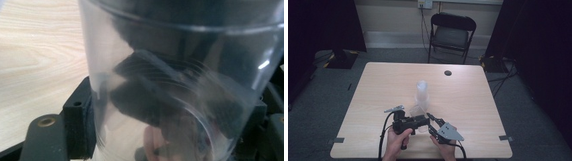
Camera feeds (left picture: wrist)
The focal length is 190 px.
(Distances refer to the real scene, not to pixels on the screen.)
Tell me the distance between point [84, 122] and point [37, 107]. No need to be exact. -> 15 centimetres
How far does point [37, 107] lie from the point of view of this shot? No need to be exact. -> 20 centimetres
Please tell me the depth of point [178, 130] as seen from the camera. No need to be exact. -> 7 centimetres
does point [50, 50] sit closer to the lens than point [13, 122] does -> No
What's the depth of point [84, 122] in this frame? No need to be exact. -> 7 centimetres
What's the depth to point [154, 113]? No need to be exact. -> 7 centimetres
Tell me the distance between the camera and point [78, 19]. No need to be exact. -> 39 centimetres
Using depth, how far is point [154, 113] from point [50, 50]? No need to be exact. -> 25 centimetres
